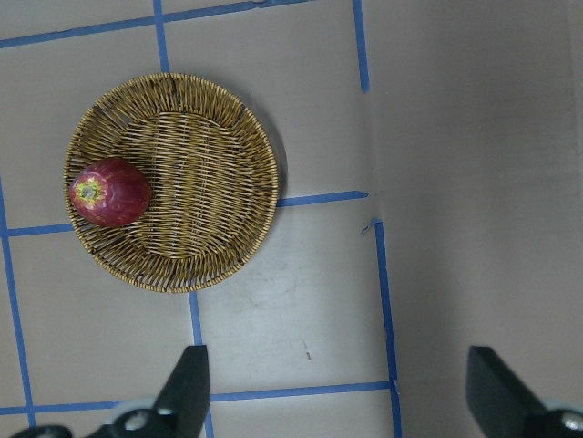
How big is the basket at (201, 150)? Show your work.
Physical span ≈ 25.1 cm
Edges: (171, 73), (171, 292)
Span in pixels = 292 - 73 = 219 px
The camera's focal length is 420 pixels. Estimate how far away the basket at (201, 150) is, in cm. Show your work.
Depth = focal length × physical span / span in pixels = 420 × 25.1 / 219 = 48.1 cm
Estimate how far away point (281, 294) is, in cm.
52.3
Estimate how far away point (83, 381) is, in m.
0.545
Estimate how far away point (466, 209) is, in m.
0.503
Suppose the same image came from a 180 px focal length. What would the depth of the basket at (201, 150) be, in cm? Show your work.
Depth = focal length × physical span / span in pixels = 180 × 25.1 / 219 = 20.6 cm
